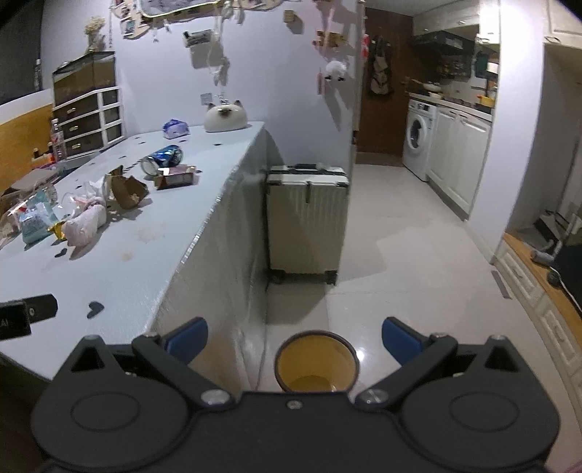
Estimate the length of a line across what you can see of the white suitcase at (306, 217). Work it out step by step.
Physical size ≈ 52.4 cm
Edge pixels: (304, 273), (308, 164)
Size in pixels = √((308 - 304)² + (273 - 164)²) = 109 px
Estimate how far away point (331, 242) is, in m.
1.23
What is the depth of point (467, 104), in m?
2.04
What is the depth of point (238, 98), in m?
1.05
